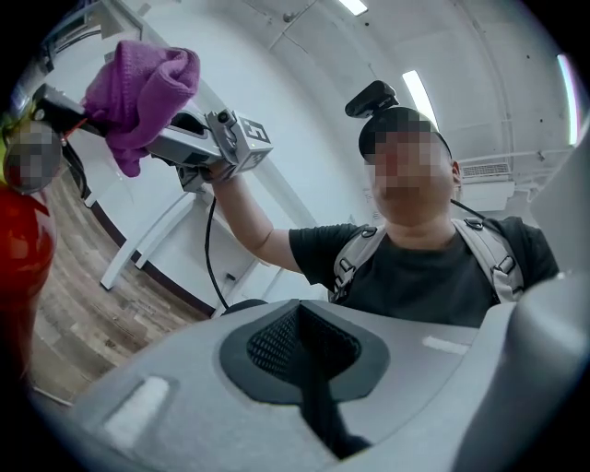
[request] Depth order question: does pixel (296, 119) come after pixel (230, 301) going away from the camera? (Y/N)
[reply] Y
[request] Depth order question: does pixel (340, 211) come after pixel (183, 211) going away from the camera? (Y/N)
[reply] Y
[request] Depth order question: does pixel (216, 169) come after pixel (197, 123) going away from the camera? (Y/N)
[reply] Y
[request] please estimate depth for pixel (278, 218)
I need it in cm. Number only.
[reply] 149.2
[request] Taking depth into account, what's the distance between pixel (230, 301) and pixel (296, 119)? I need it in cm. Number only.
[reply] 226.1
[request] If I drew a straight line from pixel (340, 211) to pixel (278, 218), how long would it be? I need it in cm. Number only.
[reply] 106.1
